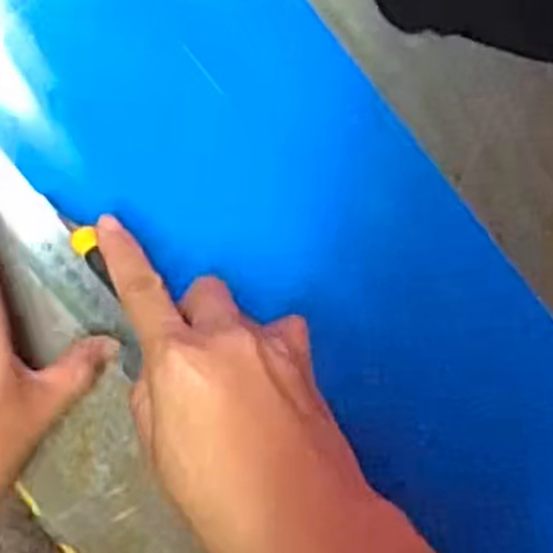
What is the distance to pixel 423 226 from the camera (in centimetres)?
52.7

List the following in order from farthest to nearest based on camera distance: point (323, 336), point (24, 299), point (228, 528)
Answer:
point (323, 336) → point (24, 299) → point (228, 528)

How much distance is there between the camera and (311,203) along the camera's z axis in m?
0.517

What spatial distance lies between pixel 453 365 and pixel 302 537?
0.213 m

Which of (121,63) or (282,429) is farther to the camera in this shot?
(121,63)

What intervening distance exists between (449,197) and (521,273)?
0.061 m

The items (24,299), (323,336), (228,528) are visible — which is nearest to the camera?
(228,528)

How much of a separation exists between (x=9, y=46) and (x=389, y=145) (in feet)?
0.706

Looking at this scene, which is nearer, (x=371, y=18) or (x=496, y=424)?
(x=371, y=18)

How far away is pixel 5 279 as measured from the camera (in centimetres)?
47.1

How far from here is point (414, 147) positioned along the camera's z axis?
1.670 ft

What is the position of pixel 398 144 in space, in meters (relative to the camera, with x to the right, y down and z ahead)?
(0.067, -0.073, 0.508)

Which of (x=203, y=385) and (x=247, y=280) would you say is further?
(x=247, y=280)

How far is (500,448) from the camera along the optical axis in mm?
567

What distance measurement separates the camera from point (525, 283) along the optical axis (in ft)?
1.759

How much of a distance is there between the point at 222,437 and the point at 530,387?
244 mm

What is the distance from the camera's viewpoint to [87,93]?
1.612 feet

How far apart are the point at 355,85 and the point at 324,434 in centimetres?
20.3

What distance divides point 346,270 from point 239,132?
0.328ft

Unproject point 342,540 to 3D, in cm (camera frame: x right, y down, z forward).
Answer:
(2.5, 10.1, 37.1)

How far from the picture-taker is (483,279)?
53.8cm

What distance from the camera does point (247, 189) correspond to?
514mm

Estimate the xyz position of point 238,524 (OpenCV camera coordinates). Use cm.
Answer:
(-1.5, 9.6, 37.2)
